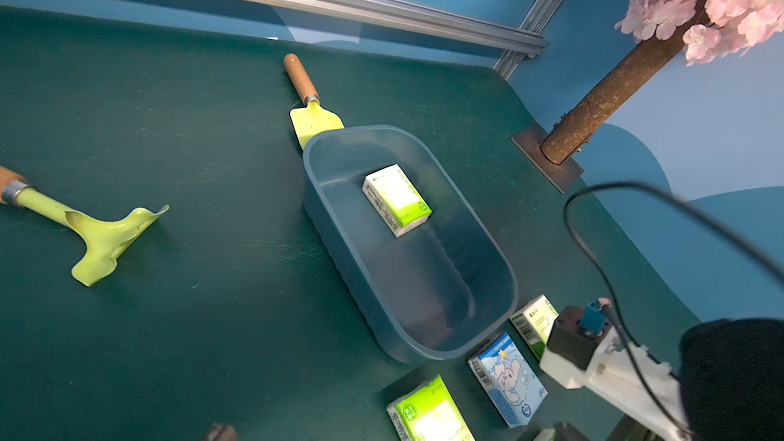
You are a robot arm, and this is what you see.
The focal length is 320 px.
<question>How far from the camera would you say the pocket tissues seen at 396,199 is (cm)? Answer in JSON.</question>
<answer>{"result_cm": 35.7}</answer>
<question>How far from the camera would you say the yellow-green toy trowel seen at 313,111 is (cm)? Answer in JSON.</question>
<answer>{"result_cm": 39.2}</answer>
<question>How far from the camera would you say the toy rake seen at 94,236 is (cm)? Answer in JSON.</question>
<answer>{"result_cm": 23.6}</answer>
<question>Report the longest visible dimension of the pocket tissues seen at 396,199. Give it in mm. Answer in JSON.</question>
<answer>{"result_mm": 75}</answer>
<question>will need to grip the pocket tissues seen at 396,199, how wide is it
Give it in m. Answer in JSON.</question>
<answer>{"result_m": 0.051}</answer>
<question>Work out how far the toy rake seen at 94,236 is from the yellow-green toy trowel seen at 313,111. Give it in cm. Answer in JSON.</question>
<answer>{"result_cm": 24.8}</answer>
